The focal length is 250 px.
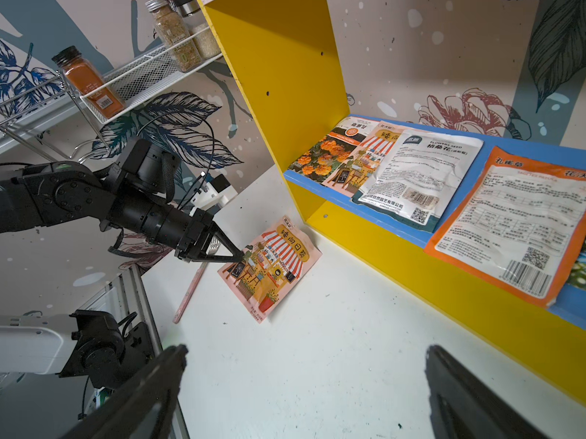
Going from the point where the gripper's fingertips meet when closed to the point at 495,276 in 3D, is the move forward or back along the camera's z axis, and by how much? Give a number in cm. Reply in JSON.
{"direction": "forward", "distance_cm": 13.0}

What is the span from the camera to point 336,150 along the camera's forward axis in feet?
1.466

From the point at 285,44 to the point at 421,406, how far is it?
504 mm

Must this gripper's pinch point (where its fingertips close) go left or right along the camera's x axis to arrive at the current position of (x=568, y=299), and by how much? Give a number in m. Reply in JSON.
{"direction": "right", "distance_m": 0.224}

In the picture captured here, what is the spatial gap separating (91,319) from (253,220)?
35.7cm

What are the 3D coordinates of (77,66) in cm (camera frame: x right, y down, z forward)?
(-36.6, -24.3, 43.1)

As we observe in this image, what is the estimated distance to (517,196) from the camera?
26.4cm

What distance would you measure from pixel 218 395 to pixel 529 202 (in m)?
0.486

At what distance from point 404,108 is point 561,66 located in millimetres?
291

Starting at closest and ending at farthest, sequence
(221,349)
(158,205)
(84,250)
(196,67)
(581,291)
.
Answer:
(581,291) → (158,205) → (221,349) → (196,67) → (84,250)

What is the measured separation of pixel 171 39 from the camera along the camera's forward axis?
0.481 metres

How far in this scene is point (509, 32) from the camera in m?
0.398

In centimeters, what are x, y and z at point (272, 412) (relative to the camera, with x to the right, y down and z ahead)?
(-2.8, 25.7, 35.7)

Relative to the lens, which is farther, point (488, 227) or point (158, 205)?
point (158, 205)

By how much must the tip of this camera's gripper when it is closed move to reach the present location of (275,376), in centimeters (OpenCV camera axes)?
(-3.0, 17.7, 28.9)

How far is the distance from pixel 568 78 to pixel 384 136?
0.302 m

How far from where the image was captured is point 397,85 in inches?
23.78

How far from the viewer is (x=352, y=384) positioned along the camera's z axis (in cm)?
34.0

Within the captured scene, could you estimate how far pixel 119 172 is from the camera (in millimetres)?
339

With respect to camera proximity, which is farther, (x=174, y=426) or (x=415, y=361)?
(x=174, y=426)

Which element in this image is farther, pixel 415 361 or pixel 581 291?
pixel 415 361

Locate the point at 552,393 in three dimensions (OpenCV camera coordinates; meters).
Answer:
(0.289, 0.181, 0.265)

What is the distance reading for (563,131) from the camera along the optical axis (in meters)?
0.419

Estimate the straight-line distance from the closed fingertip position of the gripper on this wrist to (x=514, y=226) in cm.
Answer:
27.5

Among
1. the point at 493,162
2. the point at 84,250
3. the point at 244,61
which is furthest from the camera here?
the point at 84,250

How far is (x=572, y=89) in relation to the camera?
38.1 cm

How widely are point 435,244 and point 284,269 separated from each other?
27.1 cm
